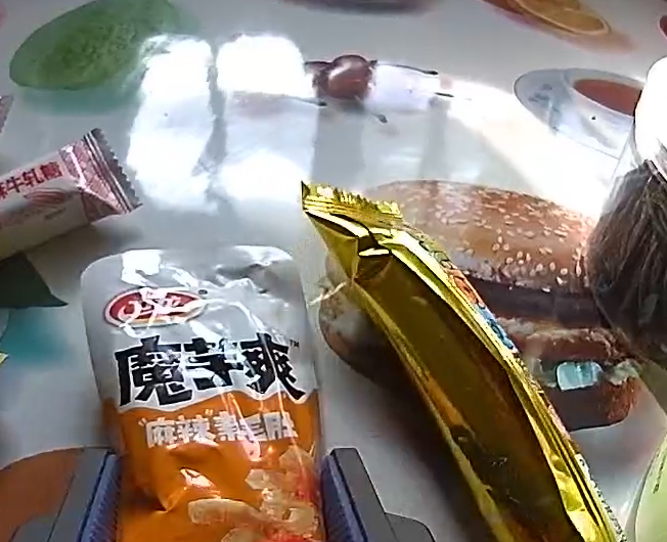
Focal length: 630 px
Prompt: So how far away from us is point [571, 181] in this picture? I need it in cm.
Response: 20.2 centimetres, roughly.

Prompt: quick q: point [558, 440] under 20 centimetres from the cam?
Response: yes

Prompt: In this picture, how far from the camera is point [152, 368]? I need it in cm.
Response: I'd estimate 12.2 centimetres.

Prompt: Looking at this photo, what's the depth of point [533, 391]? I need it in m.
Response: Roughly 0.117 metres.

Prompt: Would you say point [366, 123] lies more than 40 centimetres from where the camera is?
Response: no

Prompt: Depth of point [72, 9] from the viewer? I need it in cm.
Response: It's 27.1 centimetres away.

